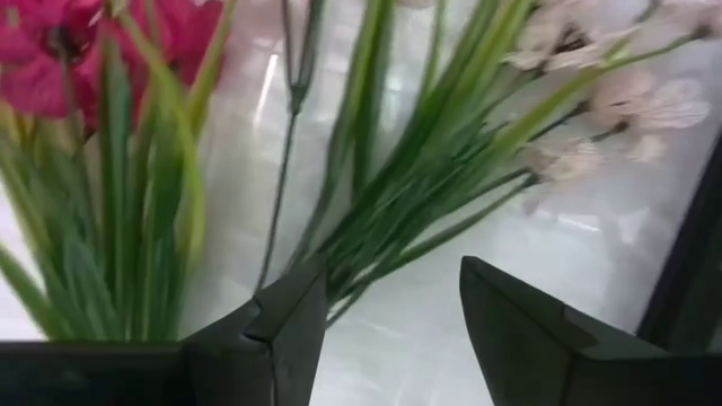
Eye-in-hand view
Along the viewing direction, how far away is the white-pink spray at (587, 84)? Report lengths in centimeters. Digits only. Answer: 13
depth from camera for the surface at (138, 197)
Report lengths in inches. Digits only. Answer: 4
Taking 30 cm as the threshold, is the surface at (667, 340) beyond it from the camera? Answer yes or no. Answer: no
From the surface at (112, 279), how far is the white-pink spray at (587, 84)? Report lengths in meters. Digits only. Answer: 0.17
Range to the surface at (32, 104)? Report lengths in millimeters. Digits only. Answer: 101
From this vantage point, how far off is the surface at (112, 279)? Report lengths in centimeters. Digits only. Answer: 11
